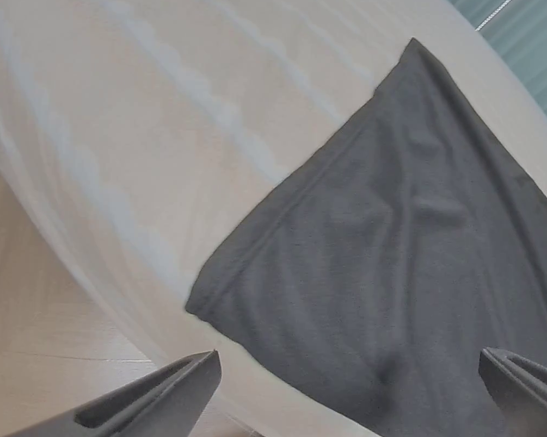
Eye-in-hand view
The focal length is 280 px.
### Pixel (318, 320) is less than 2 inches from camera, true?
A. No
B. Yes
A. No

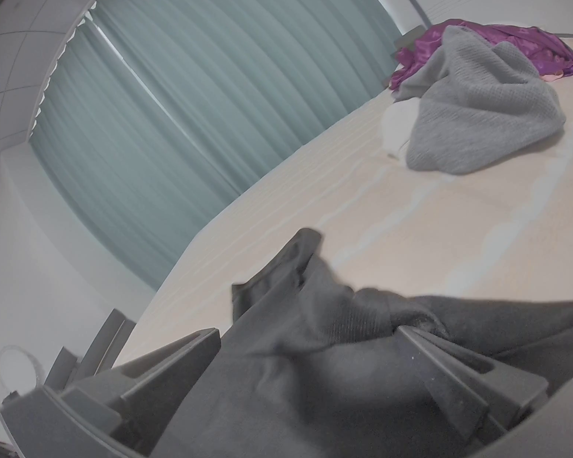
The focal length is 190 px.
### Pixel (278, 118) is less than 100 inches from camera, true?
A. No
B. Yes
B. Yes

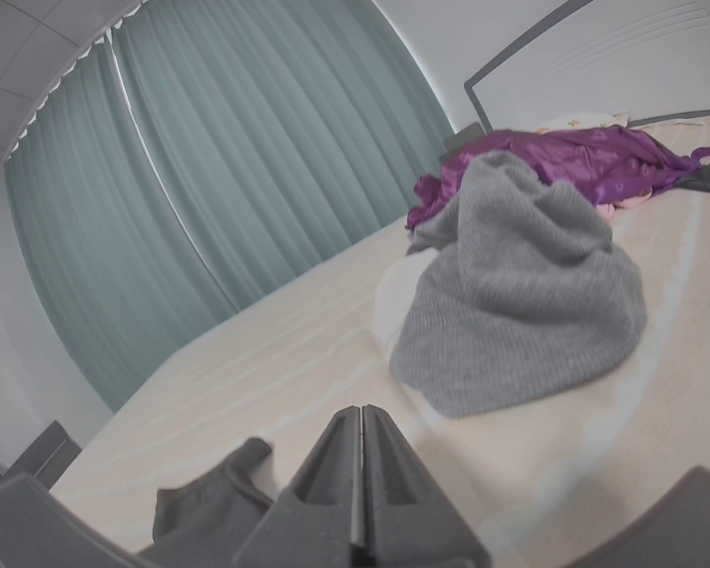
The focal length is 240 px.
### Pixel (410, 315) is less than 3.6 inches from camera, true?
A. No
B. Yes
A. No

